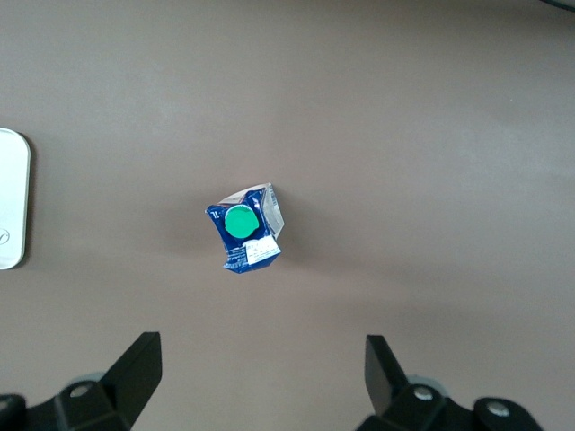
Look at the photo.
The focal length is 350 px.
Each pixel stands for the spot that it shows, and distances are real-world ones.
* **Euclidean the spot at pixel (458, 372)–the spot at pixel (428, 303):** 5.4 inches
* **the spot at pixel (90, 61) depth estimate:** 20.4 inches
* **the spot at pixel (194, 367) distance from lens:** 22.7 inches
